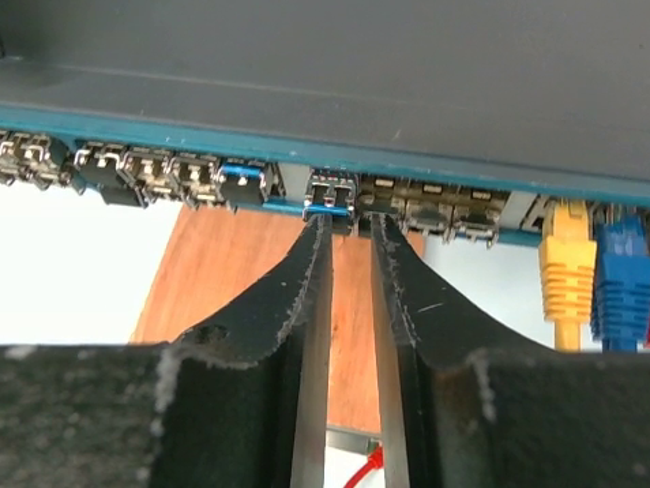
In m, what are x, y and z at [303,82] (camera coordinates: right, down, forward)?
(-0.007, -0.051, 0.166)

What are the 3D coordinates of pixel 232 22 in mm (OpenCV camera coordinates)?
(-32, -77, 182)

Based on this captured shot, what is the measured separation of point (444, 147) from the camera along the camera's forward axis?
0.149m

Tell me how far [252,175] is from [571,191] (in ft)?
0.292

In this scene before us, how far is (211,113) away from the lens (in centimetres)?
16.2

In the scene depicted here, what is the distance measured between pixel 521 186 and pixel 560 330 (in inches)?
1.58

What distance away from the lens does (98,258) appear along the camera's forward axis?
1.605ft

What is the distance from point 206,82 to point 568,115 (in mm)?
111

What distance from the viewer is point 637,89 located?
0.154m

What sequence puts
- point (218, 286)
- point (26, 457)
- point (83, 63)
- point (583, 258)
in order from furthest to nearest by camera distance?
point (218, 286) > point (83, 63) > point (583, 258) > point (26, 457)

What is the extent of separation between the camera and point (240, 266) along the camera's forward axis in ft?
1.529

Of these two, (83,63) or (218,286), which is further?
(218,286)

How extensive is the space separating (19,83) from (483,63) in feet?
0.483

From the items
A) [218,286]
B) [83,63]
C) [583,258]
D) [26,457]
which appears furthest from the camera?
[218,286]

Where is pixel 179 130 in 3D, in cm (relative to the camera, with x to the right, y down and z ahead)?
(-4.2, -3.3, 15.7)

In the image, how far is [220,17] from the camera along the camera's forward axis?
0.184m

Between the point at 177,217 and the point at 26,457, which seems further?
the point at 177,217

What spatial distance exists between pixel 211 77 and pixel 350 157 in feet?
0.184

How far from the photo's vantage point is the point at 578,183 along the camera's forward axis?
13.9 cm

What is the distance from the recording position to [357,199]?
16.1cm

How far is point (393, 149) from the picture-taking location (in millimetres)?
150

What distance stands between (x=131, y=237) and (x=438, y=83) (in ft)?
1.310

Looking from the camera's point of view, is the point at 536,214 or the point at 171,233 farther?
the point at 171,233
